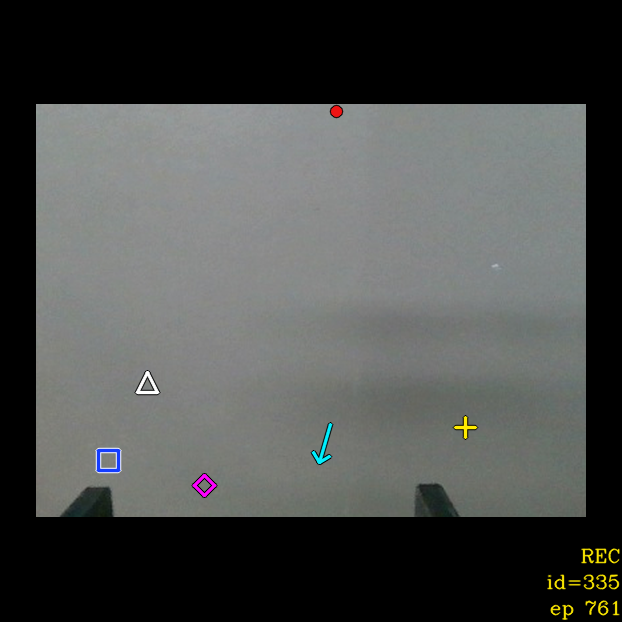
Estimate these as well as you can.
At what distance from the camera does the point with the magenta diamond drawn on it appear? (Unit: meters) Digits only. 0.595
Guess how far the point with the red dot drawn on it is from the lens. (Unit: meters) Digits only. 0.495
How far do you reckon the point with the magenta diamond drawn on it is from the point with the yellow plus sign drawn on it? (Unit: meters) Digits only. 0.306
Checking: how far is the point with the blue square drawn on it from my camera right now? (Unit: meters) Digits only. 0.588
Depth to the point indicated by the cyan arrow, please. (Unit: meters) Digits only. 0.586
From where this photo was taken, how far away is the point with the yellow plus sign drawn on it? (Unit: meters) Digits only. 0.574
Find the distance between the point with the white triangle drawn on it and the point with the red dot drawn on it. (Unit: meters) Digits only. 0.344
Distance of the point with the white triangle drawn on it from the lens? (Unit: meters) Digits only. 0.564
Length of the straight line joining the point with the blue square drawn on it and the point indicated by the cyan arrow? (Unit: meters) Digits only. 0.246
